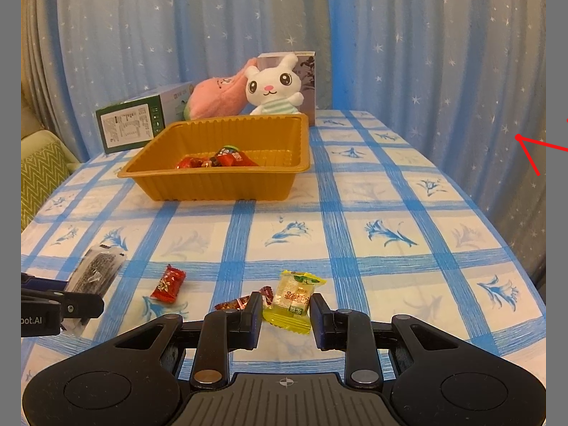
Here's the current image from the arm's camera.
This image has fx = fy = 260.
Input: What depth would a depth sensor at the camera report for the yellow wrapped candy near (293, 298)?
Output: Roughly 14.4 centimetres from the viewpoint.
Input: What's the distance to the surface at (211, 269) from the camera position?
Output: It's roughly 27.1 centimetres from the lens.
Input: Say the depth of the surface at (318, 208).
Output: About 35.2 centimetres from the camera.
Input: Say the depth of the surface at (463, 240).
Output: It's 28.4 centimetres away.
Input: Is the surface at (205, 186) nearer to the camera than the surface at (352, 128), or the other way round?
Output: That's the surface at (205, 186).
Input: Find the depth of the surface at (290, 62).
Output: Around 53.4 centimetres.
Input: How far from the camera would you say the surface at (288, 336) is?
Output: I'd say 20.4 centimetres.
